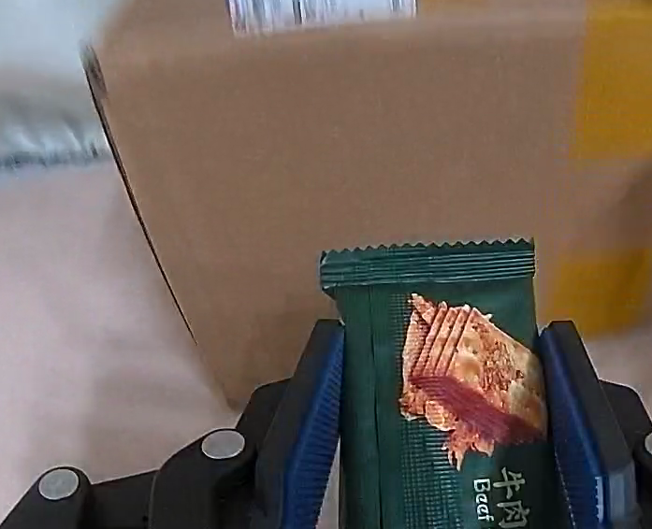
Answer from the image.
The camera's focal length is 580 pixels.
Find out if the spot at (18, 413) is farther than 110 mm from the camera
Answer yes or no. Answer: Yes.
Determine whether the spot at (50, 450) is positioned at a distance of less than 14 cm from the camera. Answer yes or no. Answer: No.
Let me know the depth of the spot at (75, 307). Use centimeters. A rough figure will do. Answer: 31 cm, roughly.
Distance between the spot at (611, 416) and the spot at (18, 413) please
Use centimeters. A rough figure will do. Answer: Best guess: 28 cm.
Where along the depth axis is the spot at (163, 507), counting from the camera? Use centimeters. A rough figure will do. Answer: Depth: 7 cm.
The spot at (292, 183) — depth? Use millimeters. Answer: Depth: 195 mm.
